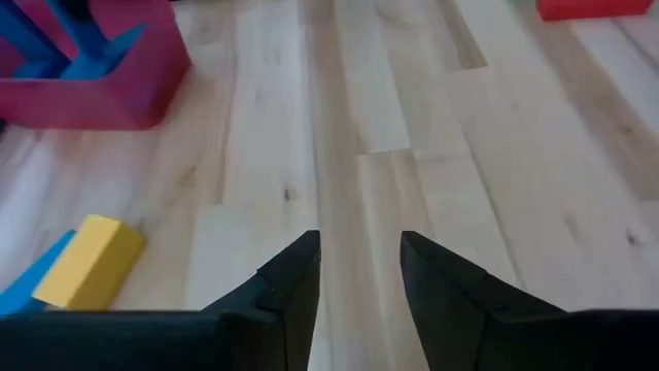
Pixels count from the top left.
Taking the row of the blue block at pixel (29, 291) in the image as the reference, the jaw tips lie above it.
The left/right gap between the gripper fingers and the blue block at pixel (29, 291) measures 0.220 meters left.
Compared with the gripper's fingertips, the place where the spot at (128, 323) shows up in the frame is lower.
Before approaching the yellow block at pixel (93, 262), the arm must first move 0.169 meters left and 0.065 meters down.
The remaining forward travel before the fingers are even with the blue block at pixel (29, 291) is 0.093 meters.
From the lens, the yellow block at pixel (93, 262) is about 0.219 meters away.
